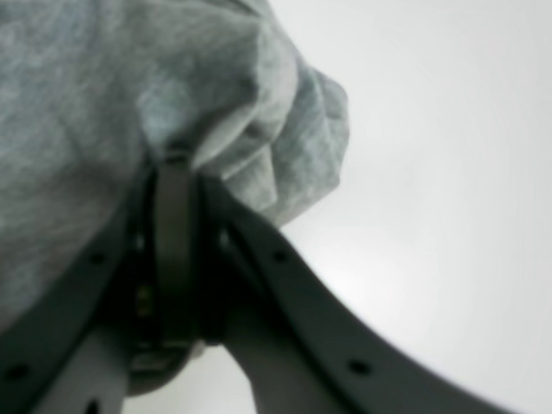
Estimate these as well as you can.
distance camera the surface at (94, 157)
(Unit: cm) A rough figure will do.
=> 13
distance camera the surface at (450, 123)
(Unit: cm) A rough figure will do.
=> 25
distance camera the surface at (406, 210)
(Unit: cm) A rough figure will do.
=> 24
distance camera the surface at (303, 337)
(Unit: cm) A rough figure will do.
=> 7
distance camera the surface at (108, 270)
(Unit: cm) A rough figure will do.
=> 8
